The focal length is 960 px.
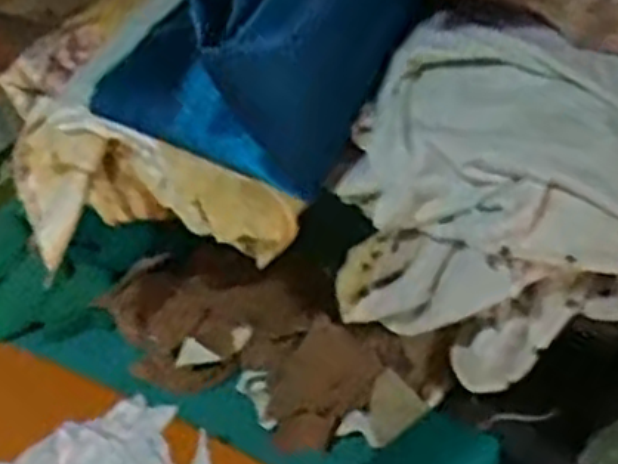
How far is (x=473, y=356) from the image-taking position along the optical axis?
0.589m

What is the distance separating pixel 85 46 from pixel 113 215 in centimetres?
12.1

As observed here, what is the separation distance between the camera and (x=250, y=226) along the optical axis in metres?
0.604

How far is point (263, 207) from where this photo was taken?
23.77 inches

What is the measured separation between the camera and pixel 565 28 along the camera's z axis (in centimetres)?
56.0

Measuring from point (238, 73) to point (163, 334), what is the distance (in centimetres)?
37.7

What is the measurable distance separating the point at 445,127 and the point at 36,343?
0.502 metres

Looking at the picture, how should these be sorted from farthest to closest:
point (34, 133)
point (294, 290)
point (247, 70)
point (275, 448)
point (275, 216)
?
point (294, 290) → point (275, 448) → point (34, 133) → point (275, 216) → point (247, 70)

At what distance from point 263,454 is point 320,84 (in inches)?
13.62

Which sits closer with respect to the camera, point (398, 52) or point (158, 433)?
point (398, 52)

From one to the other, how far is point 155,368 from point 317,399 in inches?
5.81

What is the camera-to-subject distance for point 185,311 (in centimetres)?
85.6

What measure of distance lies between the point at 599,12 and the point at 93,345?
533 mm

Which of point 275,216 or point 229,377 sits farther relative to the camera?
point 229,377

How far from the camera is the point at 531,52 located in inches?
21.98

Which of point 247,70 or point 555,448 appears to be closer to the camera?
point 247,70

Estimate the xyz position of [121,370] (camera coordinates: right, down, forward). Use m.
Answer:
(-0.167, 0.123, 0.844)

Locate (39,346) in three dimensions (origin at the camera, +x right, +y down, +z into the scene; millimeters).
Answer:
(-253, 107, 886)

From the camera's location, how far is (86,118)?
0.662 metres

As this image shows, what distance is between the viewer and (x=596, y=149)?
1.702ft

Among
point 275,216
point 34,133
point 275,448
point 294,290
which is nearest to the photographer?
point 275,216

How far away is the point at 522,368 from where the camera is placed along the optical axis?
573 millimetres

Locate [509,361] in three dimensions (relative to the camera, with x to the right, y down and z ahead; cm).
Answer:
(12.0, 7.8, 57.3)
